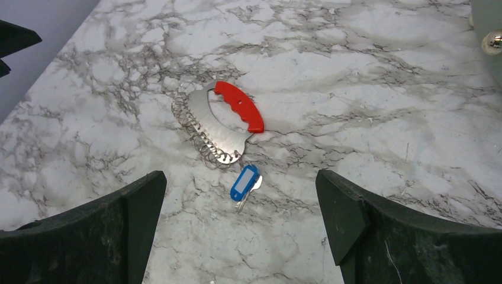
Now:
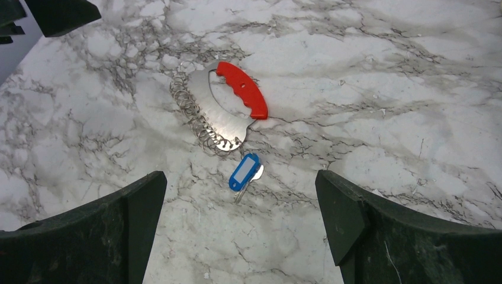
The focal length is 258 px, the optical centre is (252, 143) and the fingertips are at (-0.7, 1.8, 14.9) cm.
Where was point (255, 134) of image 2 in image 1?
[253, 146]
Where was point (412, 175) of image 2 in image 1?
[400, 177]
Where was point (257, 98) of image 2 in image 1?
[254, 113]
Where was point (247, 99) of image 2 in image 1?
[244, 115]
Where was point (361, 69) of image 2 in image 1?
[348, 82]
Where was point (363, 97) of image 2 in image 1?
[351, 108]
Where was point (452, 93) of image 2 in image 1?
[432, 100]
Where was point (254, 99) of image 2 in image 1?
[251, 114]
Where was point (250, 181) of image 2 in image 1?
[250, 191]
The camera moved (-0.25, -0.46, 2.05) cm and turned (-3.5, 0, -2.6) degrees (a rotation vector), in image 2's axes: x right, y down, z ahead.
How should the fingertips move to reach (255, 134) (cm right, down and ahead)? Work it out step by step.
Match in image 1: (253, 146)
Lens distortion: small
With the camera's turn undone = (253, 146) rotated by (3.5, 0, 2.6) degrees = (253, 130)
Disparity in y = 130 − 134 = -4 px, too small to triangulate
Depth by eye ≈ 31.4 cm
Right of the camera = (x − centre x) × depth / focal length = (255 − 252) × 31.4 / 258 = 0.4 cm
Down from the camera = (y − centre y) × depth / focal length = (134 − 143) × 31.4 / 258 = -1.1 cm
Offset = (right, down, depth) − fingertips = (0.4, -1.1, 31.4) − (-0.7, 1.8, 14.9) = (1.1, -2.9, 16.5) cm
Between the fingers? no
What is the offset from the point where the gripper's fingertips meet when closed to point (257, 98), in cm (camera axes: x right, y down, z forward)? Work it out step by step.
Match in image 1: (254, 113)
Lens distortion: small
With the camera's turn undone = (254, 113) rotated by (3.5, 0, 2.6) degrees = (256, 97)
Disparity in x = 256 − 257 = -1 px, too small to triangulate
Depth by eye ≈ 32.3 cm
Right of the camera = (x − centre x) × depth / focal length = (257 − 252) × 32.3 / 258 = 0.6 cm
Down from the camera = (y − centre y) × depth / focal length = (98 − 143) × 32.3 / 258 = -5.6 cm
Offset = (right, down, depth) − fingertips = (0.6, -5.6, 32.3) − (-0.7, 1.8, 14.9) = (1.3, -7.4, 17.4) cm
Between the fingers? no
